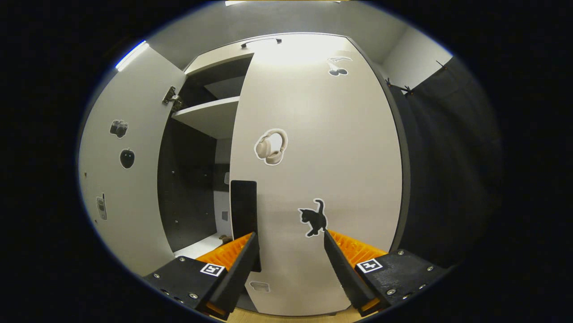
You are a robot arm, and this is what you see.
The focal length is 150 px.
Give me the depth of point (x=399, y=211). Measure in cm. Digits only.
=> 16.1
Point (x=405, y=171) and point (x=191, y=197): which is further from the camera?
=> point (x=191, y=197)
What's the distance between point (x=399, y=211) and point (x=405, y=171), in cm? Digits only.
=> 7.1
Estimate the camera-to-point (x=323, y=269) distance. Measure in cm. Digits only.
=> 15.8
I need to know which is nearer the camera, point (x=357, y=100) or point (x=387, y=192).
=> point (x=387, y=192)
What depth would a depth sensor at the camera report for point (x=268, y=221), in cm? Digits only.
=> 17.8
